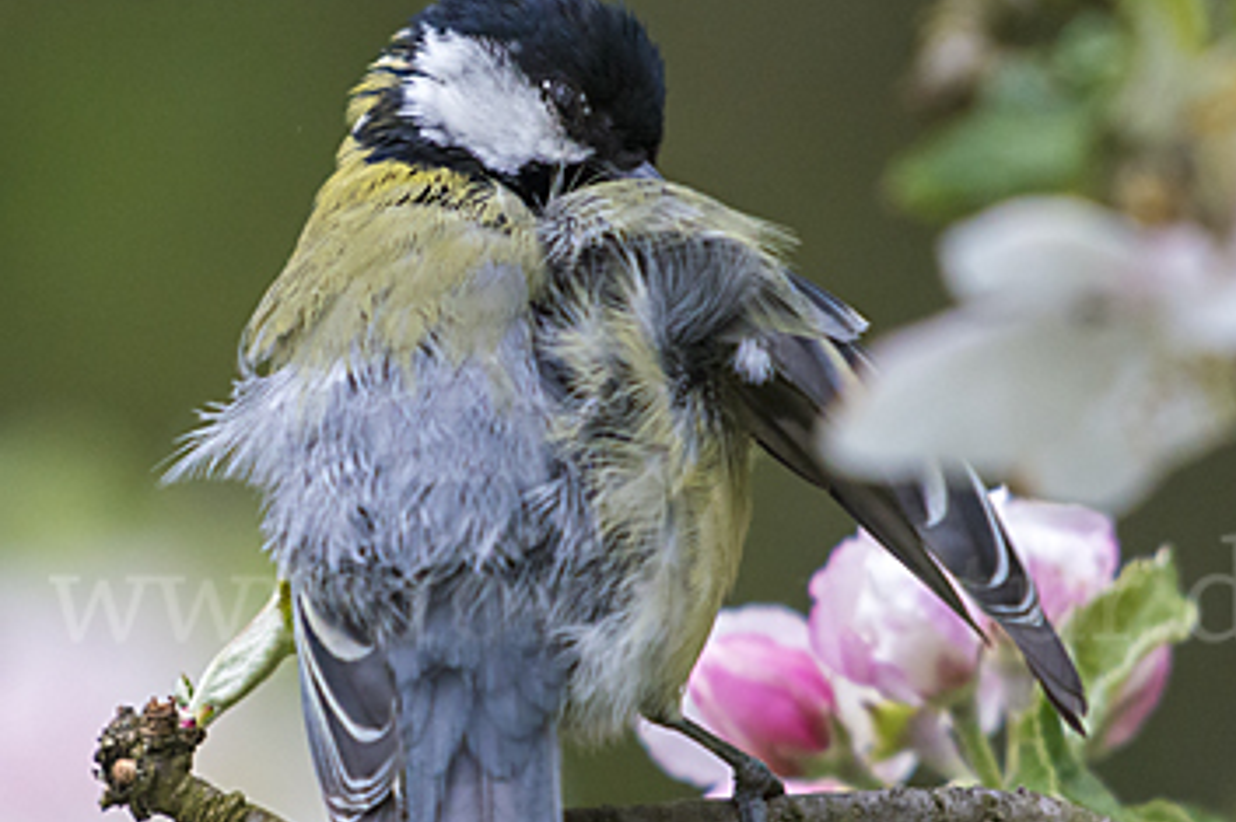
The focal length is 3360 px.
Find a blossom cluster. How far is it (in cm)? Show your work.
Location: (887, 666)
Edge pixels: (642, 736), (1111, 582)
Span in the image = √((1111 − 642)² + (736 − 582)²) = 494 px
Actual span ≈ 5.2 cm
Distance = focal length × actual span ÷ span in the image = 3360 × 5.2 ÷ 494 = 35.4 cm
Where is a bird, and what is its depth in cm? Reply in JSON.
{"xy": [533, 515], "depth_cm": 38.3}
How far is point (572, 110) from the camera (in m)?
0.46
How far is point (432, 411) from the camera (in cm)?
38.6
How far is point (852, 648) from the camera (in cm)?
34.8
